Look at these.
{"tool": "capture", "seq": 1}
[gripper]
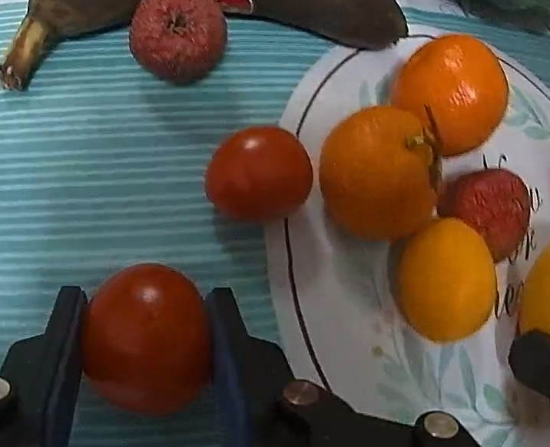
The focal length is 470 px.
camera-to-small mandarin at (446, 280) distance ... 4.9in
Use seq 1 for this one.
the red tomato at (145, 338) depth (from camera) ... 3.8in
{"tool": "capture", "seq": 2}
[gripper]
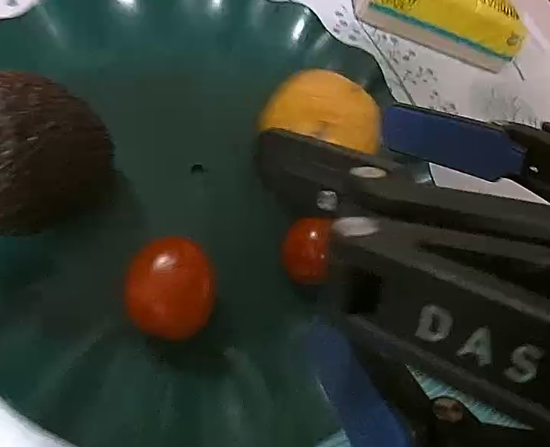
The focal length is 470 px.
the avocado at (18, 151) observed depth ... 5.3in
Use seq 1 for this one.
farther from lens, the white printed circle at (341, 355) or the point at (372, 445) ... the white printed circle at (341, 355)
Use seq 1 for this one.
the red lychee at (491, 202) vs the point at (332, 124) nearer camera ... the red lychee at (491, 202)
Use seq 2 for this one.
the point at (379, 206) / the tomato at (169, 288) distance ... 3.5in
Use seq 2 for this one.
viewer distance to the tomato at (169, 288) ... 6.2in
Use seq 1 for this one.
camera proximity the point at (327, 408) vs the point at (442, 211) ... the point at (327, 408)
